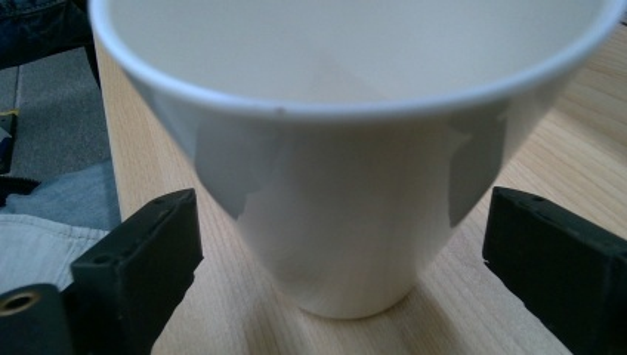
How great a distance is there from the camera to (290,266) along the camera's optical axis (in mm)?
81

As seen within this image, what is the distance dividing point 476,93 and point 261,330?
10.5 centimetres

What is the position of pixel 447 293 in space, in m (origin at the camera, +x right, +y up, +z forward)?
(0.048, -0.042, 0.115)

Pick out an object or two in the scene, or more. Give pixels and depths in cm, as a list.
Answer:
- cup [348, 215]: 5.7 cm

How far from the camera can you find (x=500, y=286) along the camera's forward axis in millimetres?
115

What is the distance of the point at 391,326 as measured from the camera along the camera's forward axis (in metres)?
0.11

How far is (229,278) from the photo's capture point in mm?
125

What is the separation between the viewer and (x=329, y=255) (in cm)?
7.1

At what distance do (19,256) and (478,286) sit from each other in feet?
0.81

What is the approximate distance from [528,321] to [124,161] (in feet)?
0.62

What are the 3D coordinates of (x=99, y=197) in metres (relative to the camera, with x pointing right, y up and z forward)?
(-0.151, -0.014, 0.227)

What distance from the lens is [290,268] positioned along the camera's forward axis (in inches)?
3.23

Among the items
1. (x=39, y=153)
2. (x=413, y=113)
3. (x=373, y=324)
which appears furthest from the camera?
(x=39, y=153)

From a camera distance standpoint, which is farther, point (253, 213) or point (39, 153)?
point (39, 153)

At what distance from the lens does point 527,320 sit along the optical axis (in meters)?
0.11

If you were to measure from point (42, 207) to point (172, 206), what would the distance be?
0.21 metres

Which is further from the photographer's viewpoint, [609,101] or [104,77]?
[104,77]

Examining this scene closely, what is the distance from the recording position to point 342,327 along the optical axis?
0.11 m
